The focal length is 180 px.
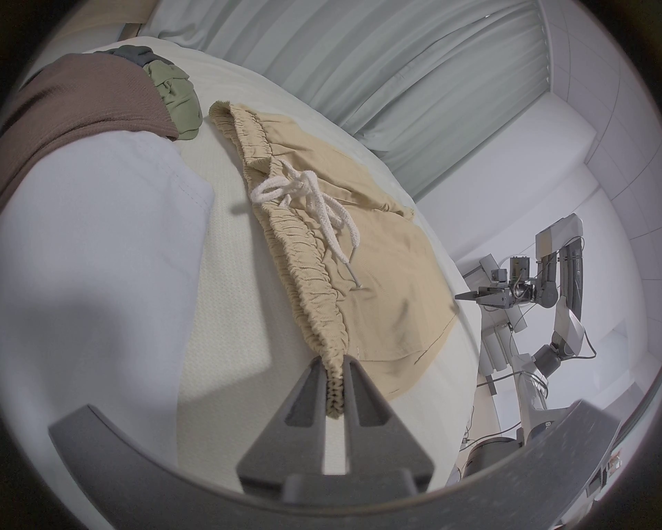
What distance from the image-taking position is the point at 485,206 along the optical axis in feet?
5.079

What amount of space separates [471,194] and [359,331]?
2.338 meters

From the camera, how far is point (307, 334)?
9.4 centimetres

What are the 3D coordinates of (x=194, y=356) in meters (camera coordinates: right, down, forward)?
(-0.060, 0.041, 0.062)

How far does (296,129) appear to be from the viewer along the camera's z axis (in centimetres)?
18.3

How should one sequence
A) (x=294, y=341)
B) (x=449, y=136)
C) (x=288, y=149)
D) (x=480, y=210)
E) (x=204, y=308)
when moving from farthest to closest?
1. (x=480, y=210)
2. (x=449, y=136)
3. (x=288, y=149)
4. (x=294, y=341)
5. (x=204, y=308)

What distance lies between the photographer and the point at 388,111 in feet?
3.403

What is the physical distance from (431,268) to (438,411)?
0.981 ft

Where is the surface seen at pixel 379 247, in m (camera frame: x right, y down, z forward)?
(0.066, -0.025, 0.237)

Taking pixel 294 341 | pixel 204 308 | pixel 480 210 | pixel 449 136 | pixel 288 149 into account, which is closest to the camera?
pixel 204 308

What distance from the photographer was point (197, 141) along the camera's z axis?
0.418 feet

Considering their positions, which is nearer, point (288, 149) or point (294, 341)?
point (294, 341)

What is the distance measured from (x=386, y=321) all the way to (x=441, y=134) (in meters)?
1.951

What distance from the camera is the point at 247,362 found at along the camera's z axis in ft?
0.252

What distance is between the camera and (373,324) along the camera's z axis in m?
0.147

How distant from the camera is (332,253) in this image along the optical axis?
13.1 cm

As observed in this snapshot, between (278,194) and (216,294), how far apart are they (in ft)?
0.275

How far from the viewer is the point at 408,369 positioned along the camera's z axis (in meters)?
0.149

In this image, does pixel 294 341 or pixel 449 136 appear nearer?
pixel 294 341

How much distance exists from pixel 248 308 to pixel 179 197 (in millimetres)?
72

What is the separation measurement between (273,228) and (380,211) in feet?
0.718

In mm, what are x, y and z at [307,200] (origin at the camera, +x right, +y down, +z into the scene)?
(-19, -53, 141)

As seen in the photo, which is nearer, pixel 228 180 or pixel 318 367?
pixel 318 367
